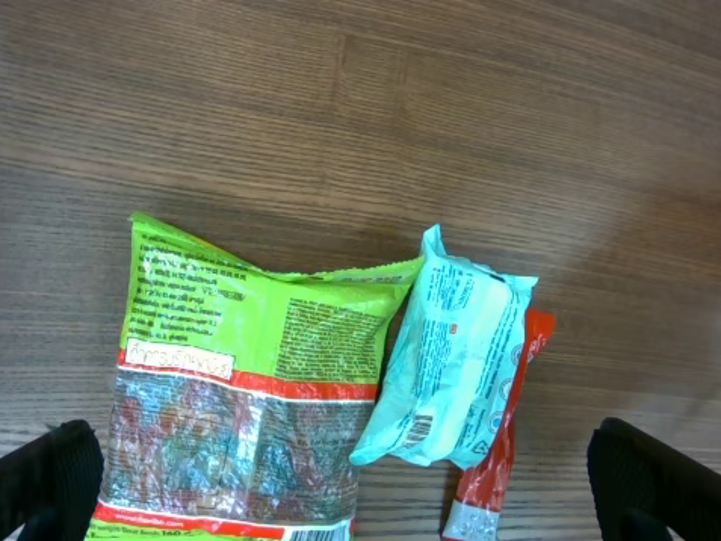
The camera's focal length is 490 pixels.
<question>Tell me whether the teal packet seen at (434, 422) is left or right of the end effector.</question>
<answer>The answer is right.</answer>
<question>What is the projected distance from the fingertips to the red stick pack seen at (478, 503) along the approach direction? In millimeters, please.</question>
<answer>Close to 125 mm.</answer>
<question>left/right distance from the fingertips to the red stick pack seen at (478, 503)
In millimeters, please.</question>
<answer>It comes to 76 mm to the right.</answer>
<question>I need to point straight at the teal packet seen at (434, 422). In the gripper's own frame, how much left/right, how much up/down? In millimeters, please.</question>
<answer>The sideways and vertical offset from the gripper's axis to the teal packet seen at (434, 422) is 44 mm to the right and 105 mm down.</answer>
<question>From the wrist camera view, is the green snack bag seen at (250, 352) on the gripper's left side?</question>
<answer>yes</answer>
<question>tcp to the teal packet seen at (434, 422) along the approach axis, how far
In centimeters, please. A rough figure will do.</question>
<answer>Approx. 12 cm.</answer>
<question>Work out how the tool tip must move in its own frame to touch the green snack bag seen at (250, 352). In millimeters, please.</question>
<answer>The gripper should go 45 mm to the left, 62 mm down and 119 mm forward.</answer>
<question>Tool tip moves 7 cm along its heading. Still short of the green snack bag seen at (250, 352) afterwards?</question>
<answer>yes</answer>
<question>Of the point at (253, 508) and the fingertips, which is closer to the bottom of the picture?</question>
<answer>The point at (253, 508) is nearer the bottom of the picture than the fingertips.</answer>
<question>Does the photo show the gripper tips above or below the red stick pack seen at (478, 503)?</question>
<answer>The gripper tips appear above the red stick pack seen at (478, 503) in the photo.</answer>
